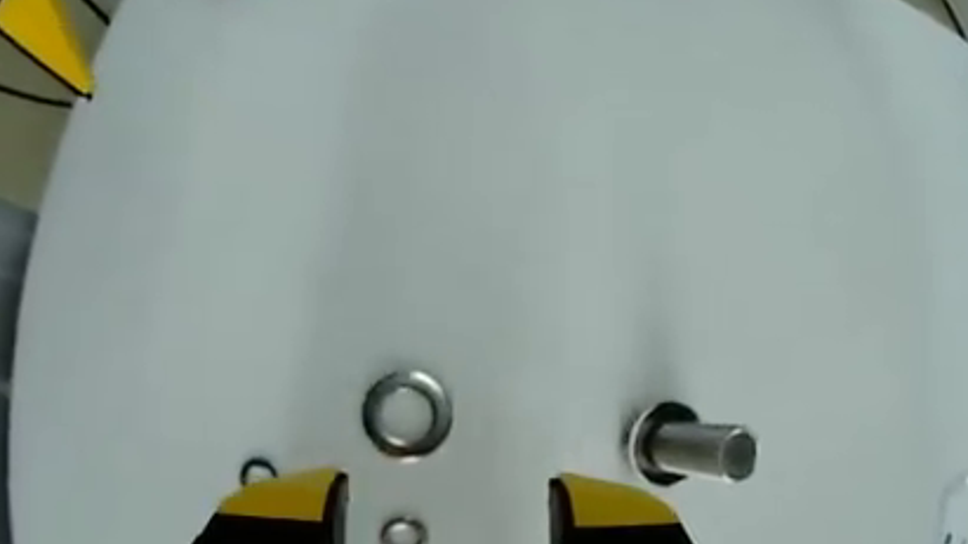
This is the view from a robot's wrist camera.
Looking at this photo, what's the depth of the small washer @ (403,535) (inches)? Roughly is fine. About 7 inches.
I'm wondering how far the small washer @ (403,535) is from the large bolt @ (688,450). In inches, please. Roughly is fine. About 5 inches.
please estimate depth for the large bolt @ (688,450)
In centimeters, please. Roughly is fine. About 14 centimeters.
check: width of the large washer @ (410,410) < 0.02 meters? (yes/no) No.
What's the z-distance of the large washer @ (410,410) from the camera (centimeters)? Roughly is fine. About 20 centimeters.
